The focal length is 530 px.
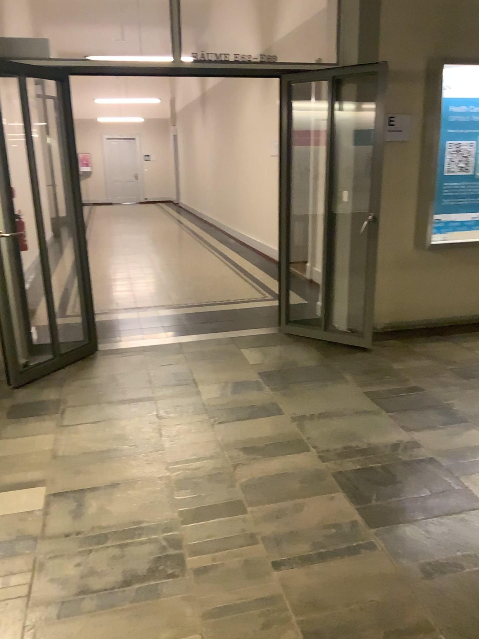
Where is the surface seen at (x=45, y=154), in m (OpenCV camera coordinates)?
(-1.47, -1.20, 4.03)

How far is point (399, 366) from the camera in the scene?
12.8ft

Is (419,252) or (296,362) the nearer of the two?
(296,362)

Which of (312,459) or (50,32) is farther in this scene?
(50,32)

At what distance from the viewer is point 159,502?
2.42 m

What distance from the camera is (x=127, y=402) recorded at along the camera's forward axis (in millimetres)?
3375

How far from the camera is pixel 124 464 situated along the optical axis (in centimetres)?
271

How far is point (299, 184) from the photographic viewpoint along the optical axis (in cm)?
475

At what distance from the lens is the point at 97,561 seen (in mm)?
2059

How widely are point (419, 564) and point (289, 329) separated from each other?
2.73 m

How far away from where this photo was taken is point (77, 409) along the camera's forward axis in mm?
3291

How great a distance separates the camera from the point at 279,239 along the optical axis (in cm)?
439

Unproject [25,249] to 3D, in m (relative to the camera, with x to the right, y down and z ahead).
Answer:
(-1.64, -0.48, 4.09)

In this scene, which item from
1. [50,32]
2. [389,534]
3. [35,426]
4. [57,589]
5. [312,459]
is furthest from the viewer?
[50,32]

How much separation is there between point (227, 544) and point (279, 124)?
10.5ft

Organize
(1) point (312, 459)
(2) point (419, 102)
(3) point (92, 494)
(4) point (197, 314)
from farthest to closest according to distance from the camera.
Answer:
(4) point (197, 314) > (2) point (419, 102) > (1) point (312, 459) > (3) point (92, 494)

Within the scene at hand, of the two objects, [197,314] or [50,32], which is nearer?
[50,32]

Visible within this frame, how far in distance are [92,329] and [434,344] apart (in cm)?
279

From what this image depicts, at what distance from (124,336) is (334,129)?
2.38m

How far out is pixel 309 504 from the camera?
2.37m

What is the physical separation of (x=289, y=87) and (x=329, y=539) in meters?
3.41

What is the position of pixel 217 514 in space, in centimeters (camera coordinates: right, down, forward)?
(-9, 88, 232)

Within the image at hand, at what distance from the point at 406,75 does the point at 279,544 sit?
12.1ft
